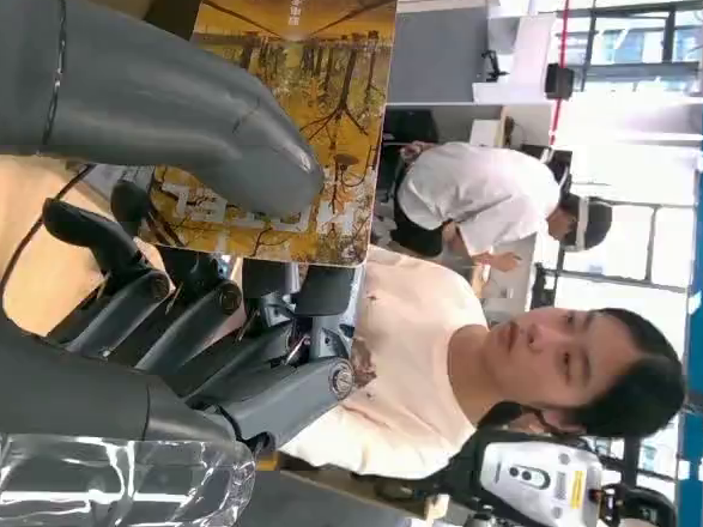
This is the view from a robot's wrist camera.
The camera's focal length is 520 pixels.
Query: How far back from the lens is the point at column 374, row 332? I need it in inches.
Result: Depth: 33.7 inches.
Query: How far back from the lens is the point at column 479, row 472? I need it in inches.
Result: Depth: 72.1 inches.
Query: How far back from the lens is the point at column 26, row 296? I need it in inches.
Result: Depth: 14.6 inches.
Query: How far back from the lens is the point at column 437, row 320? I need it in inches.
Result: Depth: 33.0 inches.
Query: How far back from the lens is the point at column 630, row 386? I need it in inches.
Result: Depth: 26.0 inches.
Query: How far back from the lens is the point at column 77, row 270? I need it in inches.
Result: Depth: 16.3 inches.
